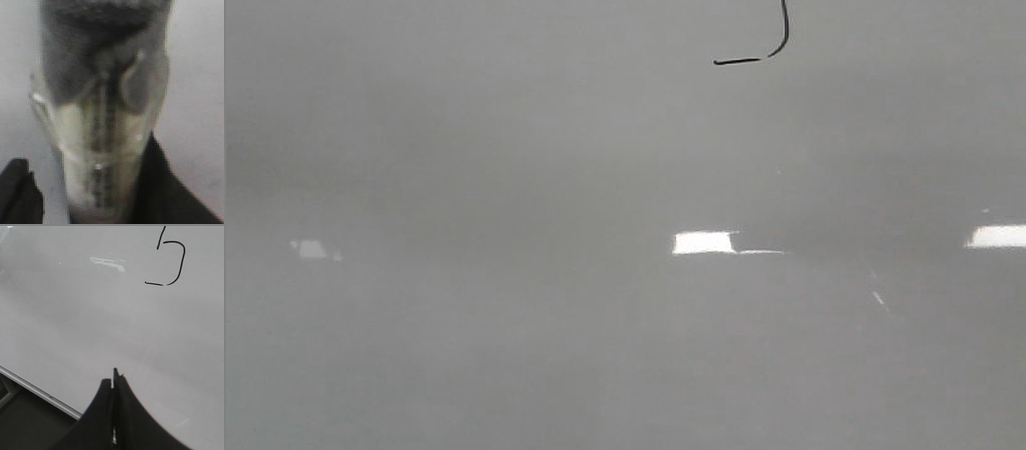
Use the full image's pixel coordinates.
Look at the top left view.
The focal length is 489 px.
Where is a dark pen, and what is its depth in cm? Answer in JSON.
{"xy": [103, 65], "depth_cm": 8.3}
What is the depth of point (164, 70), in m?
0.107
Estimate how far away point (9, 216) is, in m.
0.087
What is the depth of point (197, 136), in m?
0.118
